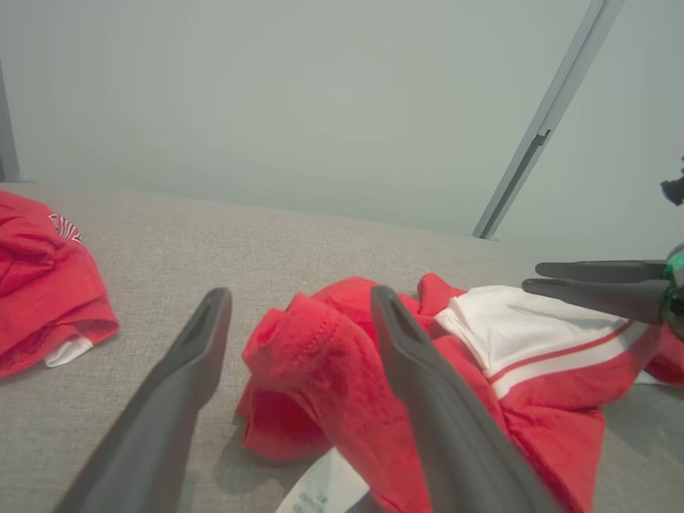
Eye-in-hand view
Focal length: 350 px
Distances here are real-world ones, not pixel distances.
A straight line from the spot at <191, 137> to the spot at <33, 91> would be 9.7 inches long.
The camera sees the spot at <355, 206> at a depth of 30.2 inches.
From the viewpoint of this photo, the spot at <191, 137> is 23.4 inches away.
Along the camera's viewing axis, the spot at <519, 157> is 31.4 inches out.
